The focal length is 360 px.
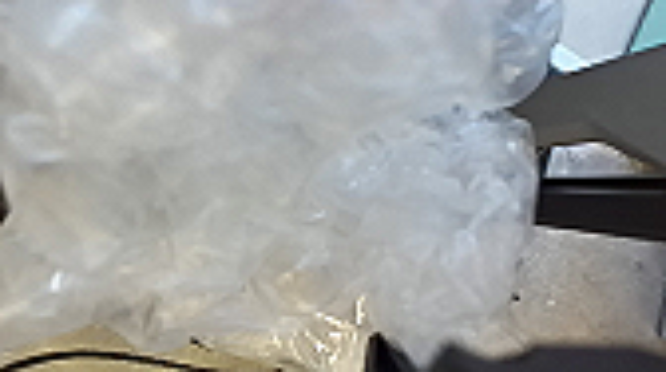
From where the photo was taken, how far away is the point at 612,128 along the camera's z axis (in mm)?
208

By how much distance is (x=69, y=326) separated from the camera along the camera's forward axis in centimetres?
14.8
